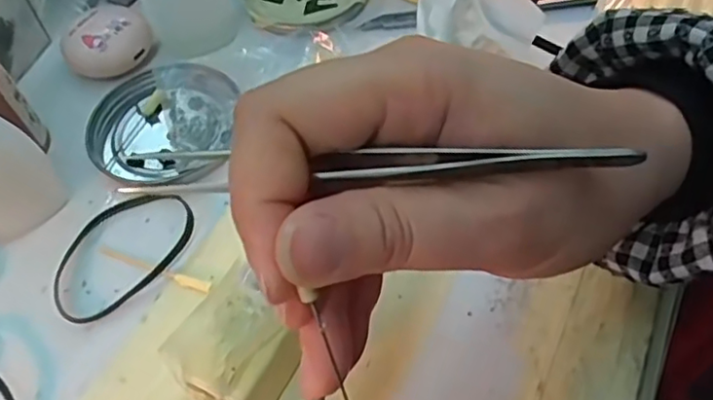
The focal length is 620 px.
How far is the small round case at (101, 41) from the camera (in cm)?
35.0
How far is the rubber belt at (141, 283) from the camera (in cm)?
28.5
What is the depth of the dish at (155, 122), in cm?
32.6
